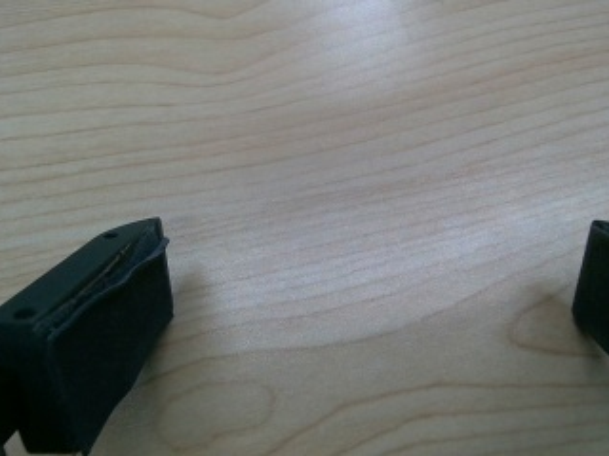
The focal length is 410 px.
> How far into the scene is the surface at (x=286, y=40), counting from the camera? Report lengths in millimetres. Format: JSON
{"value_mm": 135}
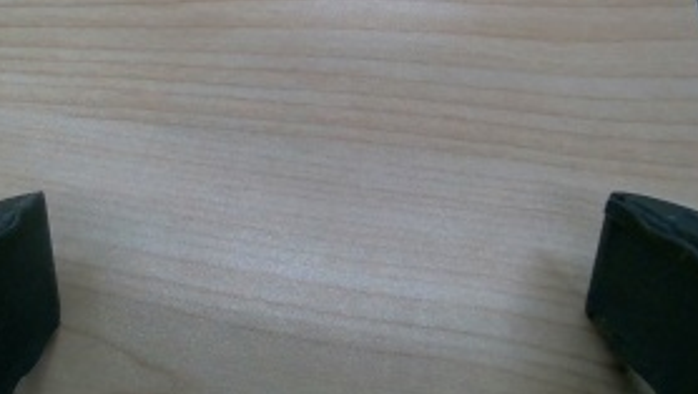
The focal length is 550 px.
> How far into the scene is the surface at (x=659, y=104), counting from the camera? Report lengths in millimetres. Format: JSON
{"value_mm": 131}
